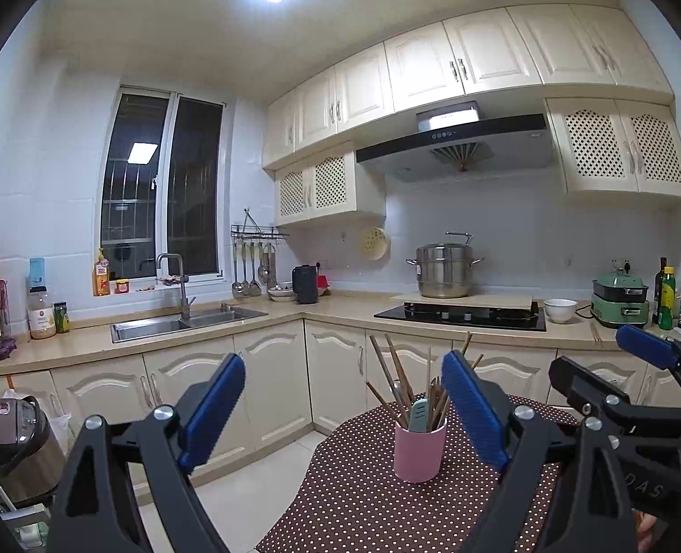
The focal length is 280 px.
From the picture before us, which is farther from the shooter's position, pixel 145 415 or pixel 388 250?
pixel 388 250

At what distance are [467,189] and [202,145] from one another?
5.704ft

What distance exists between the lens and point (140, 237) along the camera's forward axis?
1.345m

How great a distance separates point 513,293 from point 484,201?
1.698 ft

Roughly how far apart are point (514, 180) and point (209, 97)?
2.081 m

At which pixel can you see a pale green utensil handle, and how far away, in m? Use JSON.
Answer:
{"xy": [419, 414], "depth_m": 0.321}

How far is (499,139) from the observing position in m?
0.872

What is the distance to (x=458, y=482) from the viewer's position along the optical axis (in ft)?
1.043

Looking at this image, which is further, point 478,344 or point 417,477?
point 478,344

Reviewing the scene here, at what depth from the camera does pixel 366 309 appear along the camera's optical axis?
4.751ft

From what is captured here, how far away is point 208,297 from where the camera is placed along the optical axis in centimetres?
162.2

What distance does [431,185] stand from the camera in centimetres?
151.9

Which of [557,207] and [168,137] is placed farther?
[168,137]

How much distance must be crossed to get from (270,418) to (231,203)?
4.505ft

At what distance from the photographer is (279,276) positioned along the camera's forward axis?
2.031 m

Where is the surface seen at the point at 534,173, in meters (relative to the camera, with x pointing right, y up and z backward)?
(1.009, 0.543, -1.104)

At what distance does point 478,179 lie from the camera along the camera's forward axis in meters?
1.327

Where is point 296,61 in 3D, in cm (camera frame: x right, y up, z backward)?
(-28.5, 138.1, -135.9)
